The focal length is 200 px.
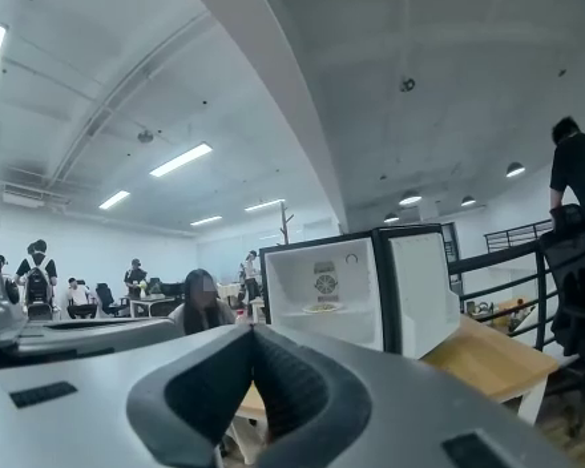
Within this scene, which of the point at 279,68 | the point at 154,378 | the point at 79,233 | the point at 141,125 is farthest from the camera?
the point at 79,233

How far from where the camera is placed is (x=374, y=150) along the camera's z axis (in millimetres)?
4051

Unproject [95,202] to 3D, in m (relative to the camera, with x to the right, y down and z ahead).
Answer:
(-5.183, -0.827, 3.722)

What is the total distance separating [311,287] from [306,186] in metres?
5.04

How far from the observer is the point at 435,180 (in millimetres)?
4852

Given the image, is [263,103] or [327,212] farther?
[327,212]

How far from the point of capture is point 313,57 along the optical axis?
2000 millimetres

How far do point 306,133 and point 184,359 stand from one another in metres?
1.70

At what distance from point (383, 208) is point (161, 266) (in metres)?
6.61

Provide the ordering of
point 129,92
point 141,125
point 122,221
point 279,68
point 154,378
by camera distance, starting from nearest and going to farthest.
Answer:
point 154,378 → point 279,68 → point 129,92 → point 141,125 → point 122,221

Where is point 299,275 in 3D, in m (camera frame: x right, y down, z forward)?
(0.034, 0.186, 0.890)

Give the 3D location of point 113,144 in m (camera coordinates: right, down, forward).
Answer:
(-3.107, -1.624, 2.493)

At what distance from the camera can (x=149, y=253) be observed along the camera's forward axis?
4965 mm

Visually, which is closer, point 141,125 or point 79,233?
point 141,125

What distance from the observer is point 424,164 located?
449.6 centimetres

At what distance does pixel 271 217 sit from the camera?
5770 mm

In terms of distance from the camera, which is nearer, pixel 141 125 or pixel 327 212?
pixel 141 125

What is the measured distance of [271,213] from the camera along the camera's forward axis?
5.79m

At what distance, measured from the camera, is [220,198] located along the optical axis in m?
5.66

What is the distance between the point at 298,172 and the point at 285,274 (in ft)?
15.39

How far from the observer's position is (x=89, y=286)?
11.381ft

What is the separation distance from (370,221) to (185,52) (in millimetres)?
5474

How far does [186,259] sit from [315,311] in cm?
585.6
